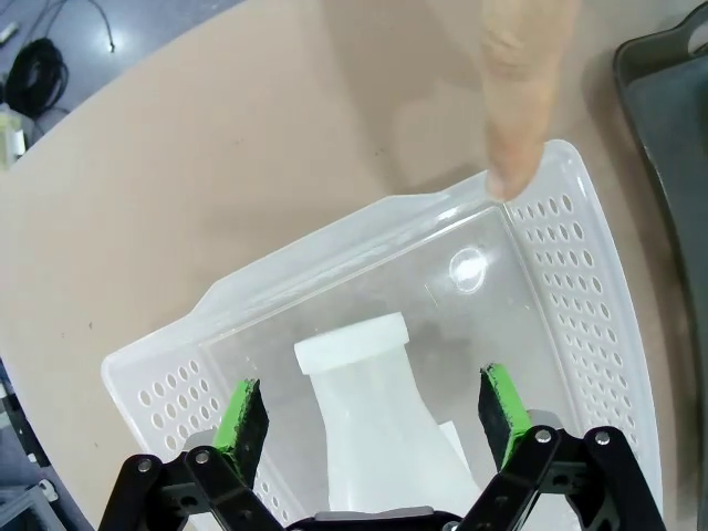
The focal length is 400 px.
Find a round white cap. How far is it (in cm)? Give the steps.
Location: (352, 343)
Opposite edges: (297, 360), (406, 327)
Size in the image = √((406 - 297)² + (360 - 327)²) = 114 px
True size ≈ 4.8 cm
Depth = focal length · true size / size in the image = 400 · 4.8 / 114 = 16.8 cm
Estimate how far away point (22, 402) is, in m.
0.232
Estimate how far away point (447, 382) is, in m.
0.208
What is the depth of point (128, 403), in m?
0.147
